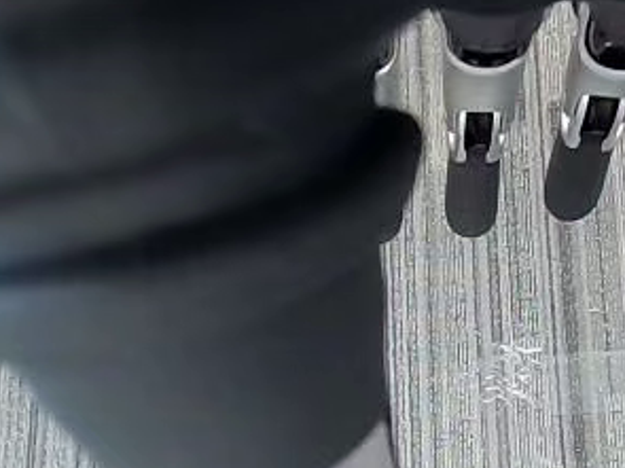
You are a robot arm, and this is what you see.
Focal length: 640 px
Q: Is the point at (356,454) less than 20 millimetres from the camera? True or false?
A: False.
Q: Please report the distance between the lens and the point at (325,445).
A: About 58 millimetres.
Q: What is the depth value of the point at (602,100)?
A: About 148 millimetres.
Q: For this image, determine the depth of the point at (352,291).
A: About 55 millimetres.
